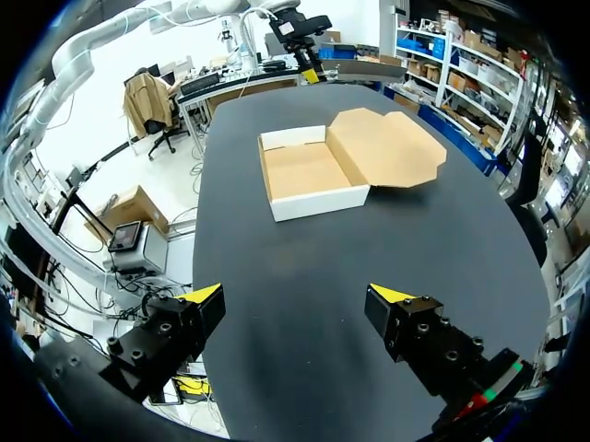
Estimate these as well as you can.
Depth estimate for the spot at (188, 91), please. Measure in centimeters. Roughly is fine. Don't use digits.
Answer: One hundred five centimetres.
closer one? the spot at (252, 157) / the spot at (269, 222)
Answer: The spot at (269, 222).
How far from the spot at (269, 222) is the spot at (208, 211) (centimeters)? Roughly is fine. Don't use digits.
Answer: Eleven centimetres.
